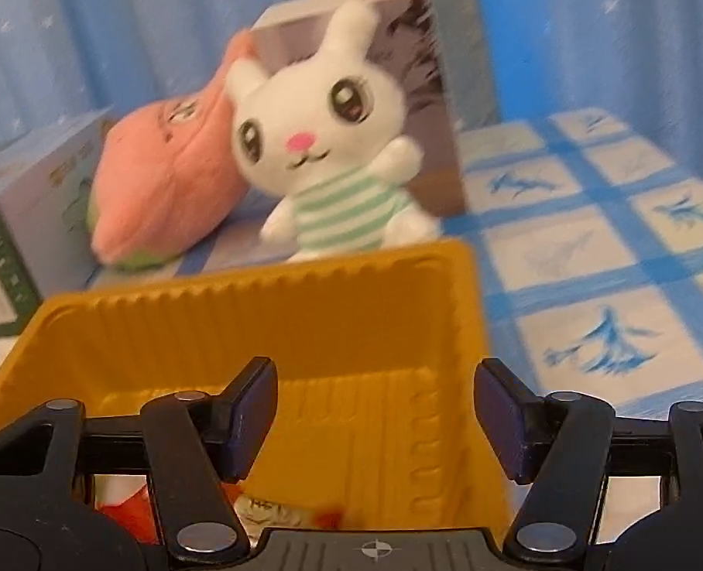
1. What's the distance to point (464, 126) from the camera position?
[1] 19.8 centimetres [2] 35.4 centimetres [3] 63.4 centimetres [4] 11.1 centimetres
3
2. distance point (28, 56) and point (190, 319)
[1] 35.3 centimetres [2] 64.4 centimetres
2
3. Tell me the distance from the viewpoint to point (28, 56).
[1] 45.3 centimetres [2] 71.0 centimetres [3] 174.8 centimetres [4] 111.4 centimetres
2
